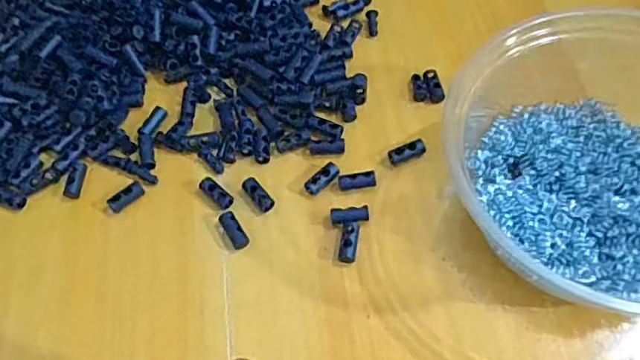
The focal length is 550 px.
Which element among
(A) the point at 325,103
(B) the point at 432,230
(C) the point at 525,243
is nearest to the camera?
(C) the point at 525,243

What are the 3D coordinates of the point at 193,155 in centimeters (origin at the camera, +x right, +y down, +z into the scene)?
(-6.5, -1.3, 28.6)

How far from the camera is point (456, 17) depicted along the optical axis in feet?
1.07

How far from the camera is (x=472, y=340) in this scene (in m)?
0.23

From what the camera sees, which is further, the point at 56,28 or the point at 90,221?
the point at 56,28

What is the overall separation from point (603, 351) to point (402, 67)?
0.17 metres

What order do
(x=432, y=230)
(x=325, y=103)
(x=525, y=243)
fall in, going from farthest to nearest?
(x=325, y=103) > (x=432, y=230) > (x=525, y=243)

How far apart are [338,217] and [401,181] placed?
40mm

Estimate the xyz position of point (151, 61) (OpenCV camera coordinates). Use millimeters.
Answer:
(-95, -67, 310)

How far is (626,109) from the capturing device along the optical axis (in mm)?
296

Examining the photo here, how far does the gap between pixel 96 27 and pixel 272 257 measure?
17.1 centimetres

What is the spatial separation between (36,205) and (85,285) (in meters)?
0.06

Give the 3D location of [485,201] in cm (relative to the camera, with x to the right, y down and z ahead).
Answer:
(7.2, 1.0, 23.9)

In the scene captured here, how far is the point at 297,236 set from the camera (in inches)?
10.39

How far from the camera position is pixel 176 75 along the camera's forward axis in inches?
12.17

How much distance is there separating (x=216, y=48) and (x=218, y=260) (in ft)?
0.40

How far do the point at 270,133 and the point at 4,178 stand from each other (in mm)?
137

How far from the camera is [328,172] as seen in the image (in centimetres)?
27.2

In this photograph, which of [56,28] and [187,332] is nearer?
[187,332]

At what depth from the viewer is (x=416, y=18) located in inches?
12.86

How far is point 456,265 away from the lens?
251mm

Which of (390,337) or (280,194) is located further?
(280,194)

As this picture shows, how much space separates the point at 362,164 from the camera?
0.918 feet
